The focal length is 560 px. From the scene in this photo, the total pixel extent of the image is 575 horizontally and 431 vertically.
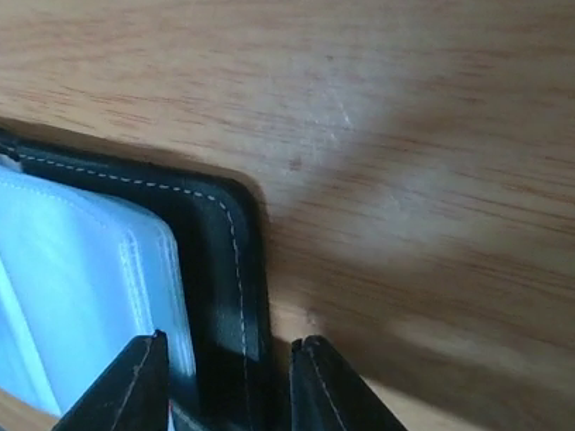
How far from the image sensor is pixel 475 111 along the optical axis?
66 mm

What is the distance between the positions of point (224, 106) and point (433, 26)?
34 millimetres

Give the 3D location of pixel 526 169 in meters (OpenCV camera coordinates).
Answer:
(0.027, -0.005, 0.067)

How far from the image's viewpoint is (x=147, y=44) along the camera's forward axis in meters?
0.085

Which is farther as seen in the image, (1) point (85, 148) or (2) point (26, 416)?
(2) point (26, 416)

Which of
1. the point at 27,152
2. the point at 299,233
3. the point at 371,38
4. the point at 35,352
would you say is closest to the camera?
the point at 371,38

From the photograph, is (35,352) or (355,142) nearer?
(355,142)

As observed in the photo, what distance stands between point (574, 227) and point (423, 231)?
0.059 feet

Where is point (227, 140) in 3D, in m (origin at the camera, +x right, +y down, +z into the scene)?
(-0.010, -0.012, 0.087)

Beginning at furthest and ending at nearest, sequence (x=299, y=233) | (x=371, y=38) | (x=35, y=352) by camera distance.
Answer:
(x=35, y=352)
(x=299, y=233)
(x=371, y=38)

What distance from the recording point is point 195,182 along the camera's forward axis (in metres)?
0.093

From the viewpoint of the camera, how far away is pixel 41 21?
0.314 ft

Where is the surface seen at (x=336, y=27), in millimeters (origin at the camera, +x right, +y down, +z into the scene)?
(6, -24, 69)

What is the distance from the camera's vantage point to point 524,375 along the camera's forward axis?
82 millimetres

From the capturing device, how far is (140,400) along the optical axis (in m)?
0.075

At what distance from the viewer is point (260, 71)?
0.255ft

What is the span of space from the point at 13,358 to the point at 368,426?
0.137m

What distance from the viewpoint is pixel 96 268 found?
11.3cm

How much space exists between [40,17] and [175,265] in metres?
0.052

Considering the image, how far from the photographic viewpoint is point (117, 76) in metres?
0.093

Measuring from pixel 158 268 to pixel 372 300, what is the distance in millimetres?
38

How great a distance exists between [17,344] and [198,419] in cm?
7.6

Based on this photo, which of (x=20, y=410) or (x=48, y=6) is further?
(x=20, y=410)
